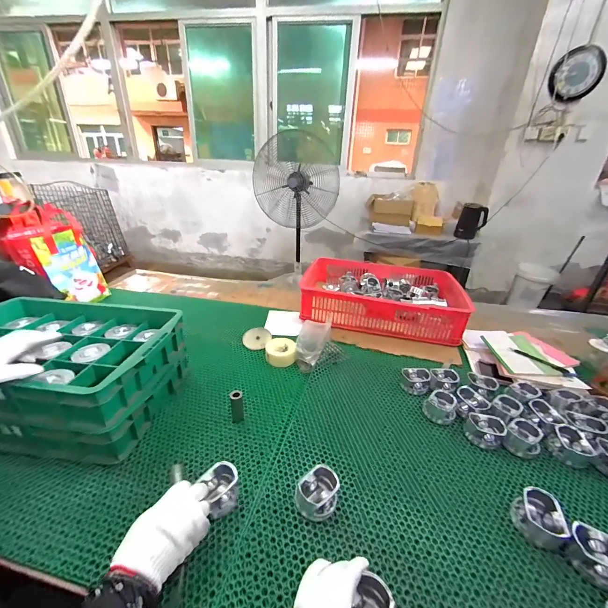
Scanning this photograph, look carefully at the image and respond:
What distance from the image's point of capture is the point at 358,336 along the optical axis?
100.7 centimetres

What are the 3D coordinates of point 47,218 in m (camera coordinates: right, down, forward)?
(-1.000, -0.335, 1.114)

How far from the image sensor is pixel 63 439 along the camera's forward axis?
558mm

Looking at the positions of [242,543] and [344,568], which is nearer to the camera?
[344,568]

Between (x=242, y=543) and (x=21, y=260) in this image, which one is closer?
(x=242, y=543)

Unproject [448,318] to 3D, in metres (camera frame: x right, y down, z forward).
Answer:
(0.480, 0.049, 0.947)

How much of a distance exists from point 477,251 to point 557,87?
104.2cm

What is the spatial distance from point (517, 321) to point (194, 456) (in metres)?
1.309

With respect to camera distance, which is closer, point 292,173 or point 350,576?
point 350,576

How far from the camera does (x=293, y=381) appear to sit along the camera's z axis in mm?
812

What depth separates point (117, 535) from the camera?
471 millimetres

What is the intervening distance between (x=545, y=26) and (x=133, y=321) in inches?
103.73

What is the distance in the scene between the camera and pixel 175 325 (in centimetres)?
72.5

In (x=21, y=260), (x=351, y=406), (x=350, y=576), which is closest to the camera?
(x=350, y=576)

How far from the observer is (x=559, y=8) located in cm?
154.0

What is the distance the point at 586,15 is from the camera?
5.140 ft

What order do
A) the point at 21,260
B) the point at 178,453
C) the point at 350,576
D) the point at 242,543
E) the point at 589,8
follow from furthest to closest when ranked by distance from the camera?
the point at 589,8, the point at 21,260, the point at 178,453, the point at 242,543, the point at 350,576

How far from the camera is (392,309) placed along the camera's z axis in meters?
0.982

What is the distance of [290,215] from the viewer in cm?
222.9

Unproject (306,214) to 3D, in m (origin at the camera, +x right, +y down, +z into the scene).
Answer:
(0.016, -0.671, 2.151)

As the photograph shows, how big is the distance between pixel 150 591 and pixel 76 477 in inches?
12.32

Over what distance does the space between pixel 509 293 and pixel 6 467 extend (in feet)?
9.567

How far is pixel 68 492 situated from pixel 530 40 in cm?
282.7
